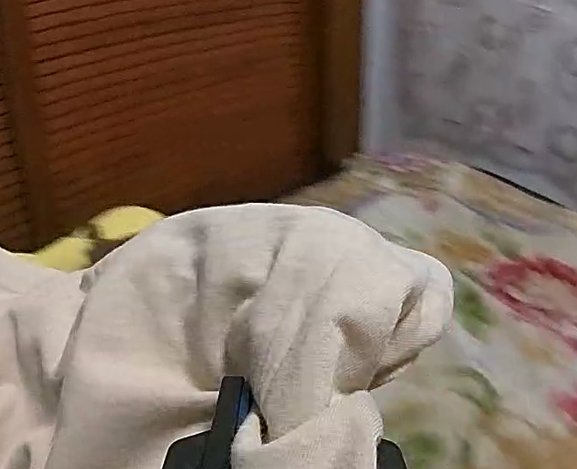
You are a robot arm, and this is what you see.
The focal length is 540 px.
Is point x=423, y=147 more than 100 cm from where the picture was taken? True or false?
true

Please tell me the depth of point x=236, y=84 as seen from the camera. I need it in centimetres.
104.0 cm from the camera.

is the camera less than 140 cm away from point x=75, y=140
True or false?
true

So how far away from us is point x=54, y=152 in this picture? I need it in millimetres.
Approximately 797 mm.

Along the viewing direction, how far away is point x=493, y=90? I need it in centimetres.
Somewhere near 183.1 cm.

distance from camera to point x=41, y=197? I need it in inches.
I'd estimate 31.7 in.

